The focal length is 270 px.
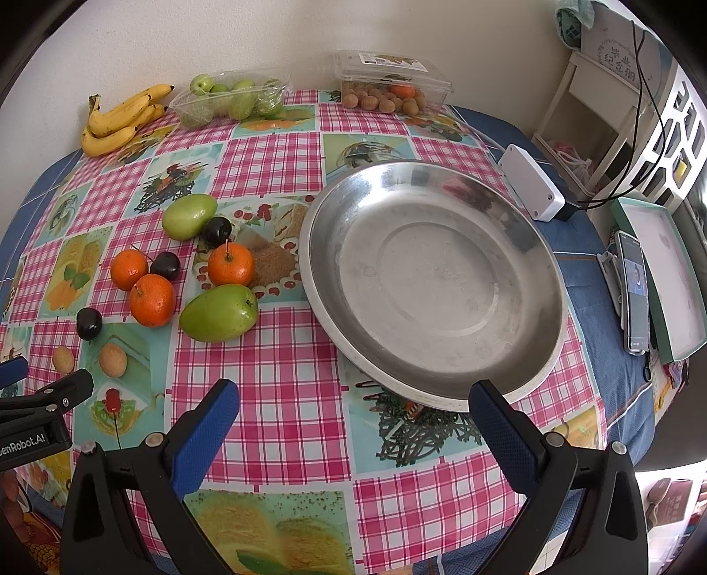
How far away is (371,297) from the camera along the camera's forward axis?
0.208m

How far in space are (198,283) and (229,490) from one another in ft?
0.528

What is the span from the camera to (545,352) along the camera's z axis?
6.74 inches

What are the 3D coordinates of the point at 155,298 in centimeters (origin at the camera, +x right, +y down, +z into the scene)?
(-14.2, -0.4, 15.9)

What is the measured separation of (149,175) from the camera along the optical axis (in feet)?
0.840

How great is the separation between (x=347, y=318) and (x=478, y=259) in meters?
0.144

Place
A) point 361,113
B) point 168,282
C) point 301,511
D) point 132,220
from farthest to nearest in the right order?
point 361,113, point 132,220, point 168,282, point 301,511

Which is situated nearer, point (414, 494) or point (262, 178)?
point (414, 494)

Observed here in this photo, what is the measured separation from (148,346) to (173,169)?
0.238m

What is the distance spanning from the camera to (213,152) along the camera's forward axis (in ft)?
0.914

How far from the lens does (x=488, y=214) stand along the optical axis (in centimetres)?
25.4

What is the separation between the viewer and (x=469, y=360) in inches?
7.58

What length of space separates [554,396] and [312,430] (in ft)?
0.680

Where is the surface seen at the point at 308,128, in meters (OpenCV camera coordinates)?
(-0.059, -0.237, 0.309)

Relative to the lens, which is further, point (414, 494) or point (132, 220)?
point (132, 220)

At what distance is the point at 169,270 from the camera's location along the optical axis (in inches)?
7.24

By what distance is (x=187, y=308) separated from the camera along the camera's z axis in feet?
0.532

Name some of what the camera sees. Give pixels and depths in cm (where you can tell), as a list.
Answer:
- desk [282, 367]: 17.8 cm
- phone [635, 292]
- white box [531, 183]: 27.5 cm
- green tray [671, 282]
- steel plate [435, 274]: 22.6 cm
